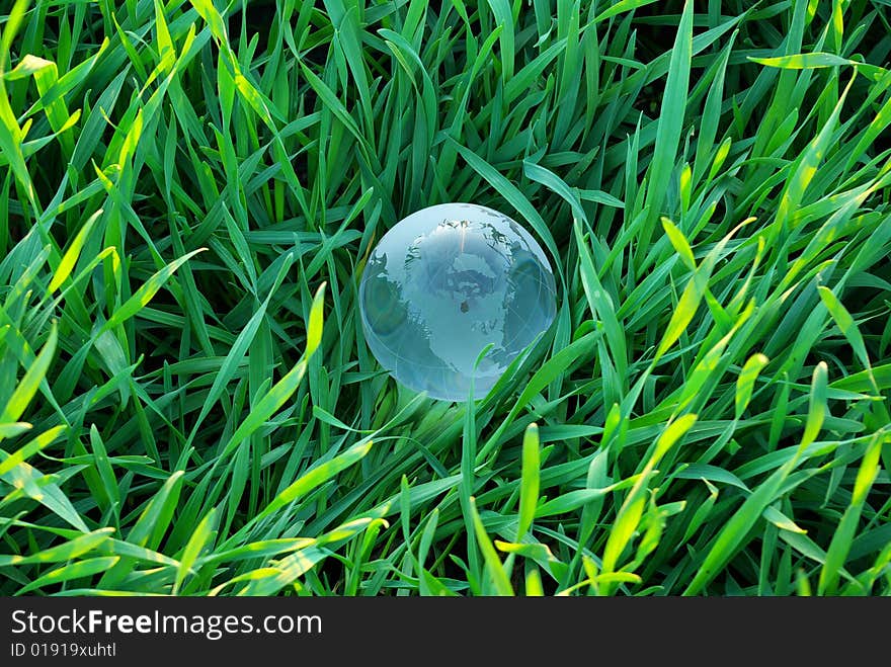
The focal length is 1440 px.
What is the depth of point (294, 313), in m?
0.616
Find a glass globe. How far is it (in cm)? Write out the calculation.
Location: (455, 299)
Edge pixels: (384, 367), (523, 230)
Size in pixels = √((523 - 384)² + (367 - 230)²) = 195 px
Actual size ≈ 8.0 cm
Distance = focal length × actual size / size in pixels = 1440 × 8.0 / 195 = 59.1 cm
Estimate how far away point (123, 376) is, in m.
0.549
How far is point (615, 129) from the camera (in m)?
0.660
